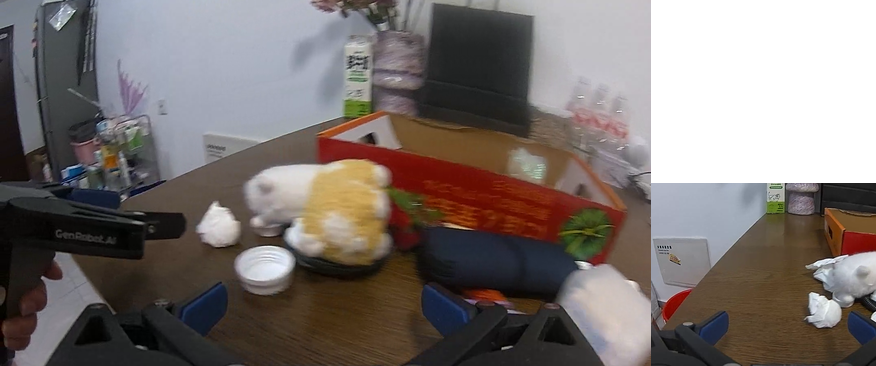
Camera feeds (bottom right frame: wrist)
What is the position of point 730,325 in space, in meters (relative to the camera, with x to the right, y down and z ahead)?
(-0.038, 0.059, 0.212)

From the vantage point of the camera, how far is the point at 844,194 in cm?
64.2

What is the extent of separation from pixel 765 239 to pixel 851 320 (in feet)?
1.183

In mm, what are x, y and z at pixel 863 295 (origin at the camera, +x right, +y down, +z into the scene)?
(121, 27, 208)

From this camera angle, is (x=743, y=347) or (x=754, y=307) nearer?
(x=743, y=347)

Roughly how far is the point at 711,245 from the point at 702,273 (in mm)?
201

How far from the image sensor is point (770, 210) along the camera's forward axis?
75.1cm

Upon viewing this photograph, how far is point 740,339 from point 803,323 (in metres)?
0.072

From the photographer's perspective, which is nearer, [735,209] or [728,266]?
[728,266]

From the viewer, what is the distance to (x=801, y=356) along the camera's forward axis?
169mm

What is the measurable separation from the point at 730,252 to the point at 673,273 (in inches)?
37.26

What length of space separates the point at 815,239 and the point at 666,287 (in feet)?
3.898

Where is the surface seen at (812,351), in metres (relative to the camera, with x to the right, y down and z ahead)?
(0.047, 0.076, 0.172)

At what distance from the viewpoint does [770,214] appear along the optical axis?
0.742 metres

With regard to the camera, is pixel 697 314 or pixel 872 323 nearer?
pixel 872 323

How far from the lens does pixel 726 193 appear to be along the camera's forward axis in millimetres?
862

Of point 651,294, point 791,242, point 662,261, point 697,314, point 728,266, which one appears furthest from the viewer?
point 651,294

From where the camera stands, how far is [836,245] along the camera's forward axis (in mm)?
320

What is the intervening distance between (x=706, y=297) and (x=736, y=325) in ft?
0.242

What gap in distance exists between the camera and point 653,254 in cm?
116.1

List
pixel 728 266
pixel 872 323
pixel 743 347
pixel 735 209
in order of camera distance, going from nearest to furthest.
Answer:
pixel 872 323 < pixel 743 347 < pixel 728 266 < pixel 735 209

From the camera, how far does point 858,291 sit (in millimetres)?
202

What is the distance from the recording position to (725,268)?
1.099ft
